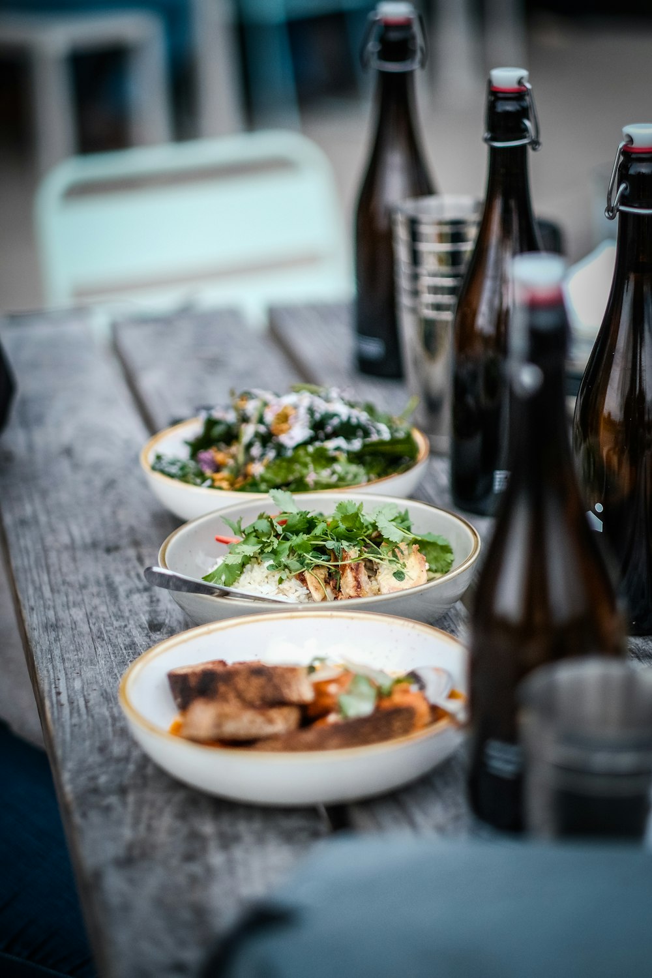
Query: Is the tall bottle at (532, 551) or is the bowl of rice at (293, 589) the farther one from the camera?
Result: bowl of rice
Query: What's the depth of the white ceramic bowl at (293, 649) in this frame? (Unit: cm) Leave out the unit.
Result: 107.0
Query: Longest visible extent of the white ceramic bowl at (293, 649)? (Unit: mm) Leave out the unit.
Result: 200
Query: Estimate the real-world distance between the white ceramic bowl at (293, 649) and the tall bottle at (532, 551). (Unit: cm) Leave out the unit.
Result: 22.0
